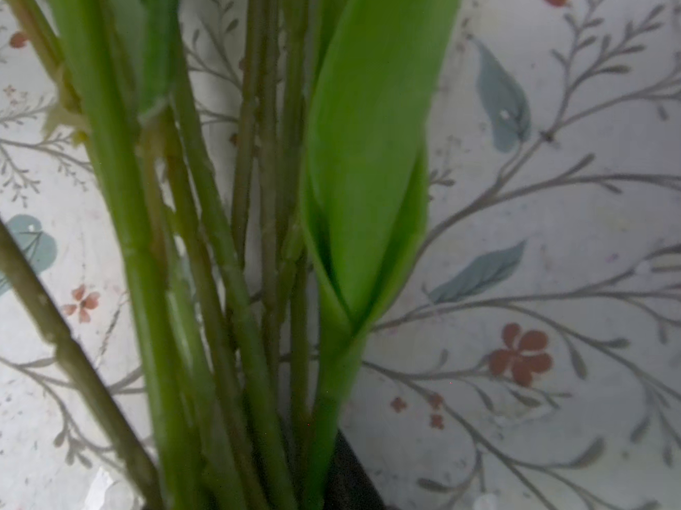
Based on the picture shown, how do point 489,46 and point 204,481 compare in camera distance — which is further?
point 489,46

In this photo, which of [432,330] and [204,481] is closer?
[204,481]

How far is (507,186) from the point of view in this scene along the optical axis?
109 mm

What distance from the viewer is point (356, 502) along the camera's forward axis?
0.247 feet

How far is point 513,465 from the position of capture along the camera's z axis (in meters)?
0.11

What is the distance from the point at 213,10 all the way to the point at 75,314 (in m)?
0.10

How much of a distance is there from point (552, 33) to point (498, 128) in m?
0.03

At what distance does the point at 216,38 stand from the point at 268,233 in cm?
6.0

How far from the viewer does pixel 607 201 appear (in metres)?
0.11

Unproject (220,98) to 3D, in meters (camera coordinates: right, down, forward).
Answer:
(-0.037, -0.045, 0.099)

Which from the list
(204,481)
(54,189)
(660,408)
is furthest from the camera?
(660,408)

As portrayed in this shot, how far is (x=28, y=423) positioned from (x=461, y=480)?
0.12 metres

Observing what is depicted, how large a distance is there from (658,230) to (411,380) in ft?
0.25

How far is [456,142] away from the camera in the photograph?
107 mm

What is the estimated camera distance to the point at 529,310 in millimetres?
108

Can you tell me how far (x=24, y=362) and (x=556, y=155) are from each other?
0.539 feet

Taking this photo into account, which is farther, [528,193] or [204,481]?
[528,193]

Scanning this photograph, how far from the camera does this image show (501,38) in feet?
0.36

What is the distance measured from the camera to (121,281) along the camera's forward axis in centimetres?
9.3

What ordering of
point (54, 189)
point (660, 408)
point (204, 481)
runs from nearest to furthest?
point (204, 481) → point (54, 189) → point (660, 408)

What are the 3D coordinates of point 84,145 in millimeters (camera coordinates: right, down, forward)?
(-79, -32, 92)

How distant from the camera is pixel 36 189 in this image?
90mm

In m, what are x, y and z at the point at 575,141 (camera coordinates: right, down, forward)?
(0.062, -0.030, 0.112)
